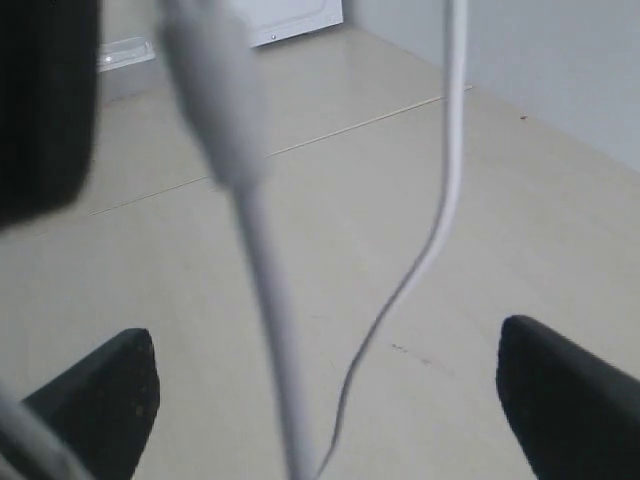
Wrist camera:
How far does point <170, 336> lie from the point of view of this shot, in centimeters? 45.4
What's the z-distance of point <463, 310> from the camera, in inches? 17.2
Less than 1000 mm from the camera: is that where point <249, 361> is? yep
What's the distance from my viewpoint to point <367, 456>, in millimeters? 349
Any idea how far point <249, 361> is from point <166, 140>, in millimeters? 441
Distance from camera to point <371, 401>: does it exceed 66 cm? nope
